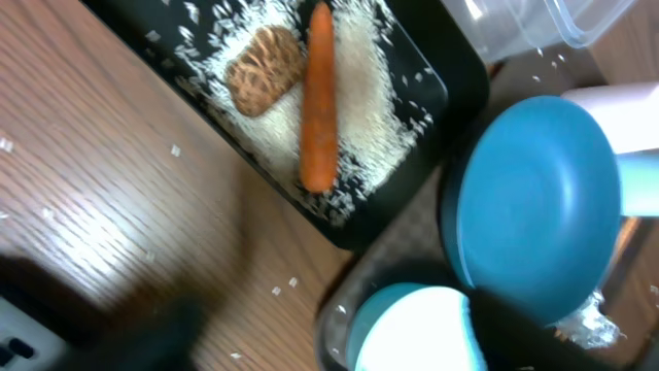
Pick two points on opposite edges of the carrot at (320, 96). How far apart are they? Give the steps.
Physical span ≈ 2.2 cm
Edges: (304, 96), (335, 97)
Span in pixels = √((335 − 304)² + (97 − 96)²) = 31 px
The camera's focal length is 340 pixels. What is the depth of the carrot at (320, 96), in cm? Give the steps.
Distance = focal length × physical span / span in pixels = 340 × 2.2 / 31 = 24.1 cm
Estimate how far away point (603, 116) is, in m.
0.320
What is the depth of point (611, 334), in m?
0.368
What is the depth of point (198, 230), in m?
0.235
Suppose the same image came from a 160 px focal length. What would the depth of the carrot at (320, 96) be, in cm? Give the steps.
Distance = focal length × physical span / span in pixels = 160 × 2.2 / 31 = 11.4 cm
